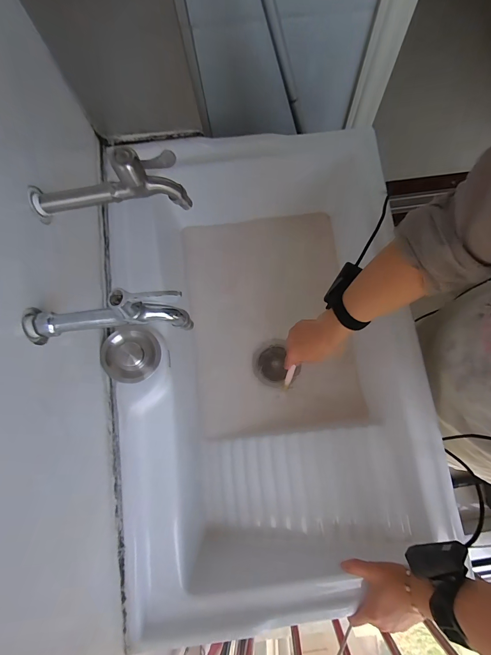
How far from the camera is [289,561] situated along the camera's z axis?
44.8 centimetres

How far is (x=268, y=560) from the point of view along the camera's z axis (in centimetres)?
45.1

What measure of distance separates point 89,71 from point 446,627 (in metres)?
1.291

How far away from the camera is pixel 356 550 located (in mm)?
457

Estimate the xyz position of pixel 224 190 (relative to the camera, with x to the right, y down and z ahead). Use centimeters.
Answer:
(-4.2, -28.1, 67.6)

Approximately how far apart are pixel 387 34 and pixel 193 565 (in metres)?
1.159

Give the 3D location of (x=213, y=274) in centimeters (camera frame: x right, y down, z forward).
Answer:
(-7.2, -11.3, 71.4)

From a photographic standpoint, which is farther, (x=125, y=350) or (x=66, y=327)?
(x=125, y=350)

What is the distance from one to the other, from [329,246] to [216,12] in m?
0.488

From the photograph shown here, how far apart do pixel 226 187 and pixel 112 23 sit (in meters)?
0.473

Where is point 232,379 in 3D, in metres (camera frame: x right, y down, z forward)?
(-0.028, 0.118, 0.638)

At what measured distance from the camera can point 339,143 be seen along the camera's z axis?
0.597m

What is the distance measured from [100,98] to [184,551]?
112.7 cm

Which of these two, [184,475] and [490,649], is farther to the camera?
[184,475]

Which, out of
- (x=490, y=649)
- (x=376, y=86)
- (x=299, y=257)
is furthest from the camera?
(x=376, y=86)

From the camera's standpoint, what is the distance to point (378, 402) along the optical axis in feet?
1.886

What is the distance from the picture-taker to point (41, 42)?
1.581ft

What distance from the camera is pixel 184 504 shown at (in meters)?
0.515

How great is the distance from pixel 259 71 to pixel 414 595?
3.427ft

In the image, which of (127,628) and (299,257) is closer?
(127,628)

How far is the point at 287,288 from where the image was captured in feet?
2.421

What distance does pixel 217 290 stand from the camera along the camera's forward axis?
2.319 feet

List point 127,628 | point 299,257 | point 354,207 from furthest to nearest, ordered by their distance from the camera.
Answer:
point 299,257, point 354,207, point 127,628
